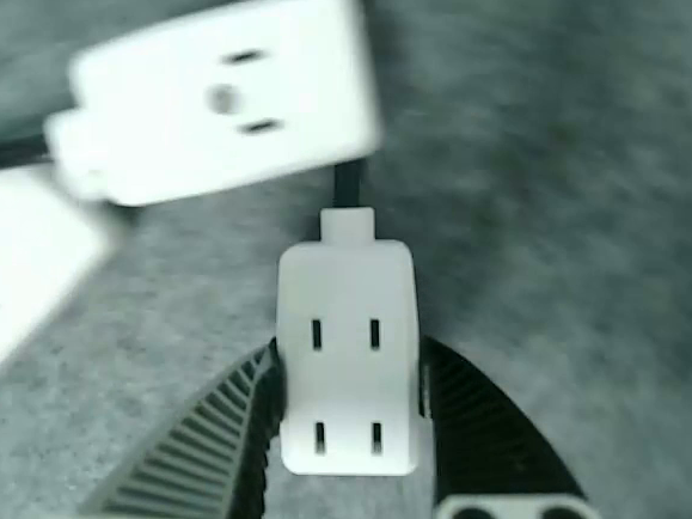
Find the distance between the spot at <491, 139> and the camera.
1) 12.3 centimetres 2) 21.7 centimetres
1)
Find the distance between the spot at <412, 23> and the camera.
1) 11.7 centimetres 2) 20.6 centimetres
1)
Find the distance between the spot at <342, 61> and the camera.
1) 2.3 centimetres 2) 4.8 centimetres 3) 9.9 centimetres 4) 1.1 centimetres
3)
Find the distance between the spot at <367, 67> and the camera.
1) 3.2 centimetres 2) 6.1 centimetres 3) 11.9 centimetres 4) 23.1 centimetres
3)
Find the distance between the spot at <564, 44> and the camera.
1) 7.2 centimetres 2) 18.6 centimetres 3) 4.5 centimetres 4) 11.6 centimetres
4)
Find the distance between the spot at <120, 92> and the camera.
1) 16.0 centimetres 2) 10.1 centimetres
2)
